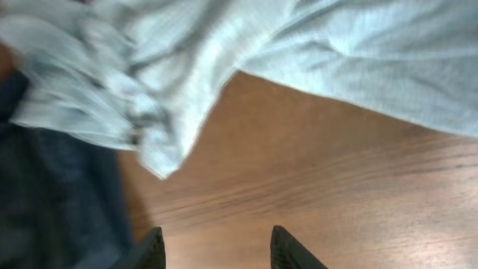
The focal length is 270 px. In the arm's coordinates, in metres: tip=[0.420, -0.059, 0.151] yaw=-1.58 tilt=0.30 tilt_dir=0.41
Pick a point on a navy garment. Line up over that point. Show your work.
Navy garment: at (45, 236)
Going straight down, the gripper lands at: (239, 151)
Error right in the picture: about -0.168 m
Error up in the picture: about -0.072 m
Picture right, in the arm's axes = (cos(yaw), sin(yaw)) = (cos(-1.58), sin(-1.58)) = (-0.009, -1.000)
Picture up, in the arm's axes = (-sin(yaw), cos(yaw)) = (1.000, -0.009)
Move = error right * picture right + error up * picture up = -0.168 * (-0.009, -1.000) + (-0.072) * (1.000, -0.009) = (-0.070, 0.169) m
Goal = tip + move = (0.420, -0.059) + (-0.070, 0.169) = (0.350, 0.110) m
Distance to move = sqrt((-0.070)^2 + 0.169^2) = 0.183 m
Already lined up (within 0.02 m)? 0.183 >= 0.02, so no
